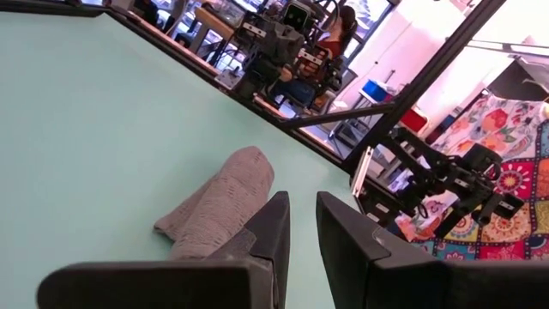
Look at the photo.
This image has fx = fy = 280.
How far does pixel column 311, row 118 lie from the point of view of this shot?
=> About 78.4 centimeters
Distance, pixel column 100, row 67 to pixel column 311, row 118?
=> About 51.0 centimeters
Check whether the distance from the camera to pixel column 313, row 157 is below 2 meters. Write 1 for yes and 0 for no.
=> 1
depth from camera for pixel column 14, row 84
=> About 31.7 centimeters
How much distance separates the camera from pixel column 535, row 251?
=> About 161.6 centimeters
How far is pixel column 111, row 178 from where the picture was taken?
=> About 29.5 centimeters
